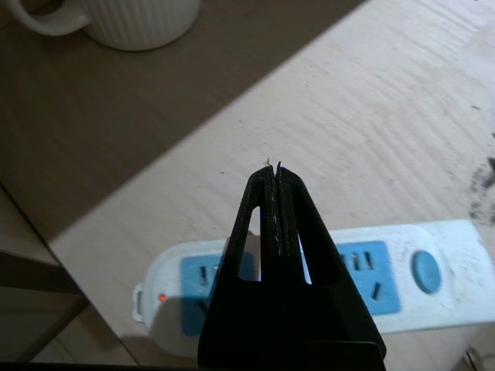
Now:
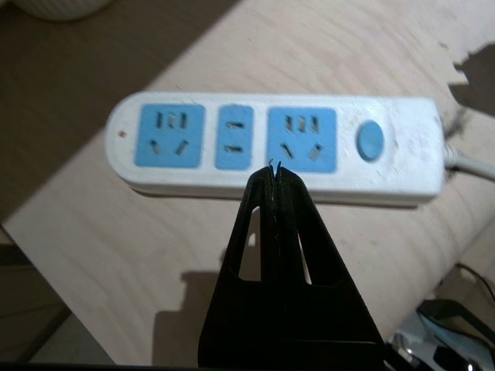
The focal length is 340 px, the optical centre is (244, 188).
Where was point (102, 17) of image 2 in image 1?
[167, 51]
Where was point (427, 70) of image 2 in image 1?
[466, 126]
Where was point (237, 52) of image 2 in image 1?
[296, 95]
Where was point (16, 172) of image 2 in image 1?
[69, 189]
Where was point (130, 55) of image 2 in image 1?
[194, 87]
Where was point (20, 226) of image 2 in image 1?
[69, 246]
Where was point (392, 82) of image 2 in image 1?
[437, 133]
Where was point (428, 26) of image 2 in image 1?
[462, 91]
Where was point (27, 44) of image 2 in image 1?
[90, 67]
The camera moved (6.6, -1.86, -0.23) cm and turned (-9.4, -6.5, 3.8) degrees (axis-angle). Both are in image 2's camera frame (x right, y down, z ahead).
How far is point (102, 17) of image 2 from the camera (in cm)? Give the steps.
Same point in image 1: (167, 51)
Lens distortion: small
Corrected for the turn = (167, 51) rotated by (9.4, 6.5, -3.8) degrees = (191, -11)
Shift in x = 191 - 102 = 89 px
Pixels from centre = 191 - 244 = -53 px
Depth = (focal length * move right - pixels from centre * move ahead) / shift = (340 * 6.6 - (-53) * (-0.23)) / 89 = (2244 - 12.19) / 89 = 2231.81 / 89 = 25.1 cm
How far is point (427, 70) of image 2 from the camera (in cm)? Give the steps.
Same point in image 1: (466, 126)
Lens distortion: small
Corrected for the turn = (466, 126) rotated by (9.4, 6.5, -3.8) degrees = (532, 39)
Shift in x = 532 - 427 = 105 px
Pixels from centre = 532 - 244 = 288 px
Depth = (focal length * move right - pixels from centre * move ahead) / shift = (340 * 6.6 - 288 * (-0.23)) / 105 = (2244 - (-66.24)) / 105 = 2310.24 / 105 = 22.0 cm
